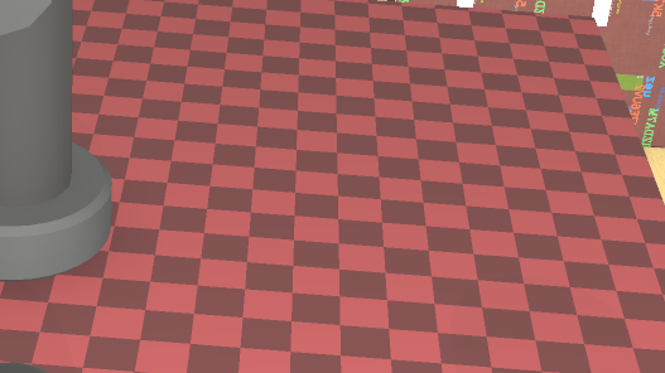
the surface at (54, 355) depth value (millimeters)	725
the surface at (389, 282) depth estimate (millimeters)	806
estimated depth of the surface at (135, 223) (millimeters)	831
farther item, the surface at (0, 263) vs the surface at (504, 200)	surface at (504, 200)
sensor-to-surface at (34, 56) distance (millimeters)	728
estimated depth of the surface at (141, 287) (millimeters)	780
